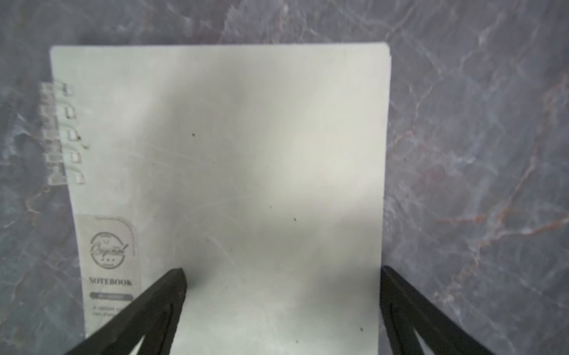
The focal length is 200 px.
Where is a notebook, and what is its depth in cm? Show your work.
Pixel: (231, 138)
Edges: (70, 199), (383, 199)
Size in pixels = 383 - 70 = 313 px
Real size ≈ 15.3 cm
Depth = focal length · real size / size in pixels = 200 · 15.3 / 313 = 9.8 cm
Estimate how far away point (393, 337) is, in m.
0.08
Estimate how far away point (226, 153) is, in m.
0.09
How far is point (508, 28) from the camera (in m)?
0.09
